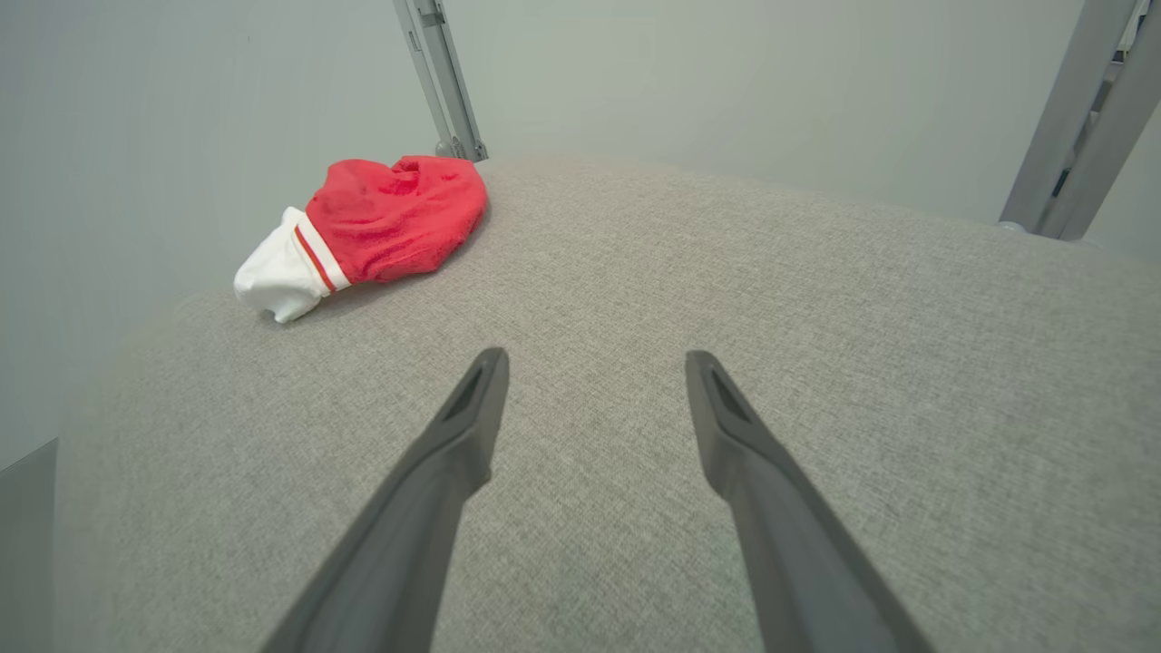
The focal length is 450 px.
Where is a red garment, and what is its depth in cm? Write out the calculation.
Location: (393, 216)
Endpoints: (312, 223), (482, 214)
Apparent size = sqrt((482 - 312)**2 + (223 - 214)**2) = 170 px
Physical size ~ 10.8 cm
Distance = focal length * physical size / apparent size = 450 * 10.8 / 170 = 28.6 cm
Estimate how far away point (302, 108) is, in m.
0.795
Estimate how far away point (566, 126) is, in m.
0.831
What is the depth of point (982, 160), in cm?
45.3
